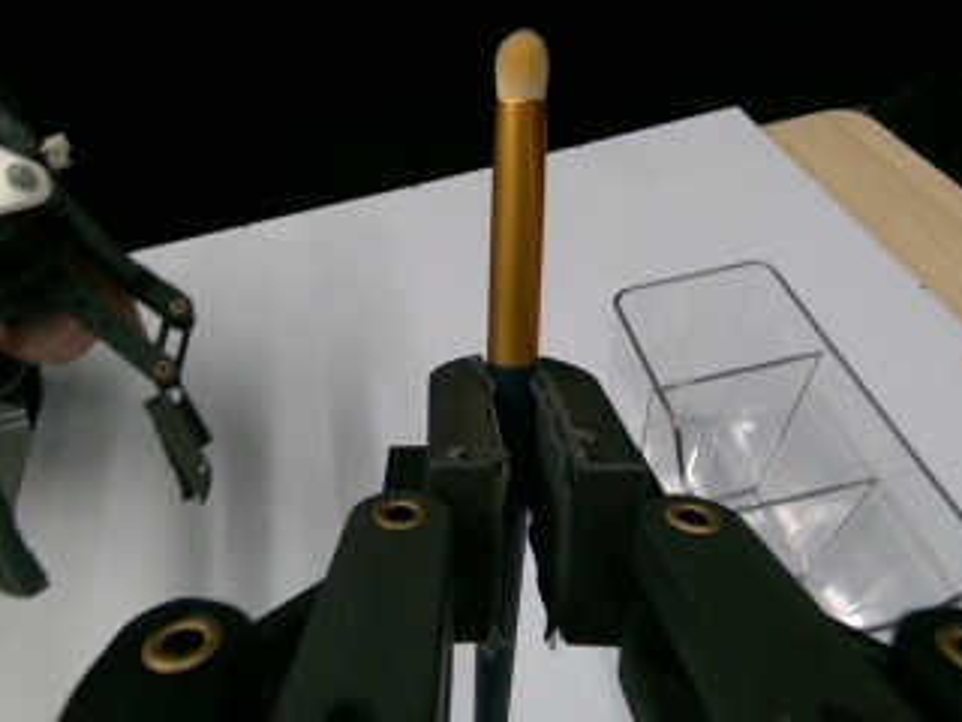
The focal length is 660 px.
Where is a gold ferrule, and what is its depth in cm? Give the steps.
Pixel: (518, 112)
Opposite edges: (512, 365), (521, 101)
Apparent span = sqrt((521 - 512)^2 + (365 - 101)^2) = 264 px
Actual span: about 3.6 cm
Depth = focal length * actual span / apparent span = 660 * 3.6 / 264 = 9.0 cm
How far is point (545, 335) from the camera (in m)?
0.37
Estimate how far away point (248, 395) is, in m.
0.37
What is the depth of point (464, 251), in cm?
42.5
